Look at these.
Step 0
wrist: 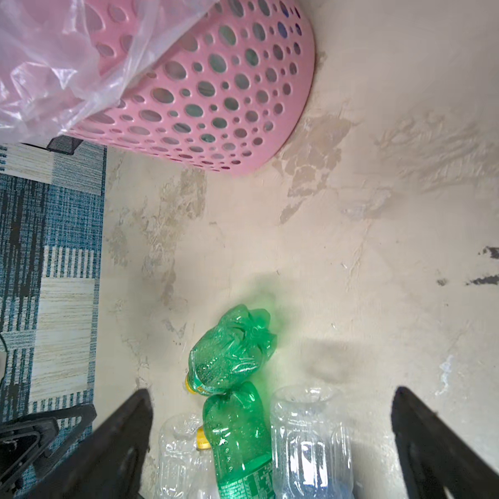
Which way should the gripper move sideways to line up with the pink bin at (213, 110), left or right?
left
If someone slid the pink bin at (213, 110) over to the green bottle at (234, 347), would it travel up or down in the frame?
down
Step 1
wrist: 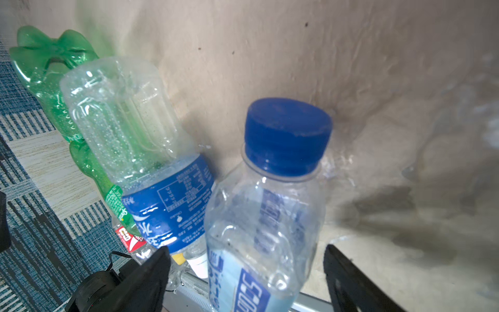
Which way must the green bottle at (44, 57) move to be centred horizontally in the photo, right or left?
right
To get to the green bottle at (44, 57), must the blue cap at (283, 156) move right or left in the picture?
left
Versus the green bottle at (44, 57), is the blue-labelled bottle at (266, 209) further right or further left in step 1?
right
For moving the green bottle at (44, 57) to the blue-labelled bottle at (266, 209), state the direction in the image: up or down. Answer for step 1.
down
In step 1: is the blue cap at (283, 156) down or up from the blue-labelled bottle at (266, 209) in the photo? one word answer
up
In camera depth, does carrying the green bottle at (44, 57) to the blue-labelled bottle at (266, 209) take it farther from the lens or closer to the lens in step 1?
closer
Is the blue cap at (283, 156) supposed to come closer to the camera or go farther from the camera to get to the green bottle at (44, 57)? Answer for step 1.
farther
